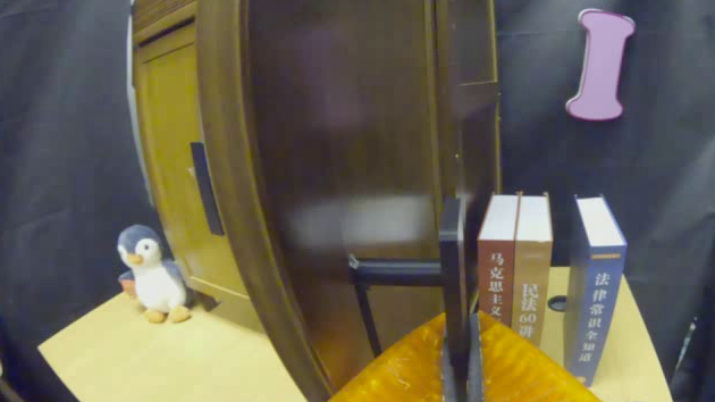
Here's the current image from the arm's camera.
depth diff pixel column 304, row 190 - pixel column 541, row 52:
-0.558 m.
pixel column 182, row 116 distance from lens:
0.502 m.
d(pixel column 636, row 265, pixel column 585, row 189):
0.304 m.
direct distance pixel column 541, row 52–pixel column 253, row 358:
0.938 m.
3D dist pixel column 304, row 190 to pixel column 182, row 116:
0.476 m.
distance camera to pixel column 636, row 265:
0.746 m.
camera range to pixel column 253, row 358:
0.579 m.
